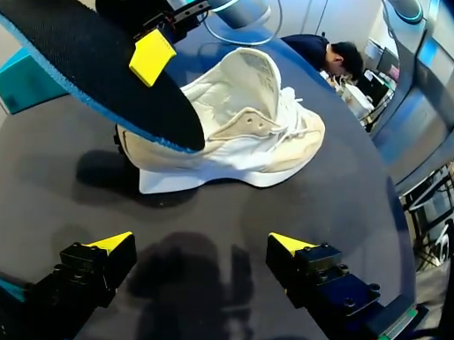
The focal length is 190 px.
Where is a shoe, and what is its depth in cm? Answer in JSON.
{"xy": [261, 136], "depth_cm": 17.8}
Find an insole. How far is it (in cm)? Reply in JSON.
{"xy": [79, 46], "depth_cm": 6.1}
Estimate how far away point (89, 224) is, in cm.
19.6
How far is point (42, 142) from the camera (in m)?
0.258
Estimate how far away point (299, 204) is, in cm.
22.9
